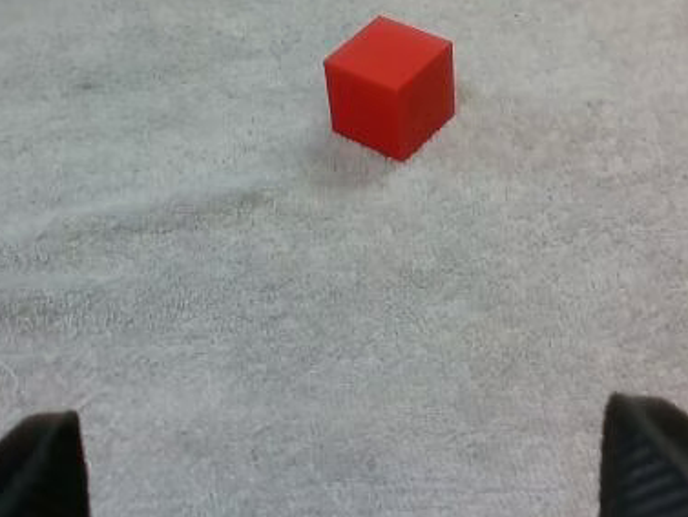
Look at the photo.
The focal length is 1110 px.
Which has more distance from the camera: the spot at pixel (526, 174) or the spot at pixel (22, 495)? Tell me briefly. Farther: the spot at pixel (526, 174)
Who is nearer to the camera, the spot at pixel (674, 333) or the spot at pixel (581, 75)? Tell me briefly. The spot at pixel (674, 333), I think.
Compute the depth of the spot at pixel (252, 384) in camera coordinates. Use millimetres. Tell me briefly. 400 mm.
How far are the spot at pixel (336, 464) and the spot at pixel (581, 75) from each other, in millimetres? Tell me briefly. About 227 mm apart.
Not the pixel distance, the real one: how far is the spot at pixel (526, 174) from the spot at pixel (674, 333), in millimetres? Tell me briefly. My estimate is 97 mm.
